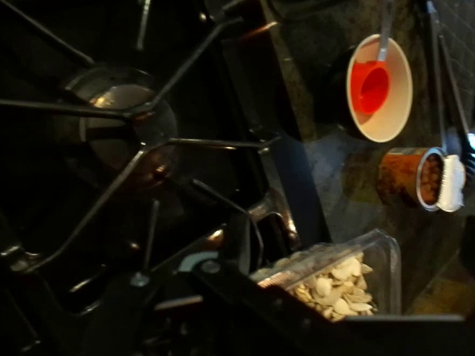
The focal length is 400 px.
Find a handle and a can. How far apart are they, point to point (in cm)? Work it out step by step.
Handle: pixel (387, 20), depth ≈ 41.5 cm
Can: pixel (402, 181), depth ≈ 50.6 cm
Offset across the image ≈ 17.3 cm
Depth offset = 50.6 − 41.5 = 9.1 cm
Total distance = √(offset across the image² + depth offset²) = √(17.3² + 9.1²) = 19.5 cm
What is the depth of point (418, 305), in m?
0.611
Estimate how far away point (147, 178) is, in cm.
32.0
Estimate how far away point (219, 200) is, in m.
0.309
